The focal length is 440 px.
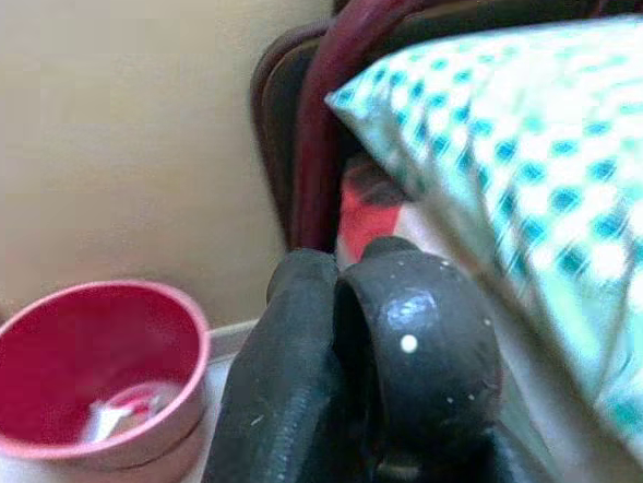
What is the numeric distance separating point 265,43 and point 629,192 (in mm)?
404

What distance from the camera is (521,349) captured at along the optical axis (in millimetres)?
296

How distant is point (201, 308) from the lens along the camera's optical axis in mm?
761

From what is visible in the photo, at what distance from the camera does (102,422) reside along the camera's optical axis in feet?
2.453

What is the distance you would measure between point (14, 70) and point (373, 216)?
0.403 metres

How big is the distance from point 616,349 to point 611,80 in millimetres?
206

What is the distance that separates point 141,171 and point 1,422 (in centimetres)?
36.5

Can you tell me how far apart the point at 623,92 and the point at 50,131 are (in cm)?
56.0

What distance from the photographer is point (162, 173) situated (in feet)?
1.890

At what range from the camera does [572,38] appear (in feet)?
1.214

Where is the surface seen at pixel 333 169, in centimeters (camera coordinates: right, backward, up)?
(1.4, -51.2, 8.3)

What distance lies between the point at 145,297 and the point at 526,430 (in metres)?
0.677

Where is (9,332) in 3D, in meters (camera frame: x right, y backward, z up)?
(-0.431, -0.606, -0.126)

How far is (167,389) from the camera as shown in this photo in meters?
0.788

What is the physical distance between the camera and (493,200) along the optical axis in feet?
0.943

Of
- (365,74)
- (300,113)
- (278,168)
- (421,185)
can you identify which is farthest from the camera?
(278,168)

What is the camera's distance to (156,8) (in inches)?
17.96

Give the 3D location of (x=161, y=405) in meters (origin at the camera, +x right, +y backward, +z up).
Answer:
(-0.280, -0.768, -0.287)

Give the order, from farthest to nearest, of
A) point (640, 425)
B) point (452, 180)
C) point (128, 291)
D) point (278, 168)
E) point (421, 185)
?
point (128, 291) → point (278, 168) → point (421, 185) → point (452, 180) → point (640, 425)

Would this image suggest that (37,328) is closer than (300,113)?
No

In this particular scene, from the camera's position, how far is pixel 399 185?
41.0 centimetres

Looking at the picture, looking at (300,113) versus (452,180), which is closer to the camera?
(452,180)

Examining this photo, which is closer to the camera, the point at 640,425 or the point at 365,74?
the point at 640,425
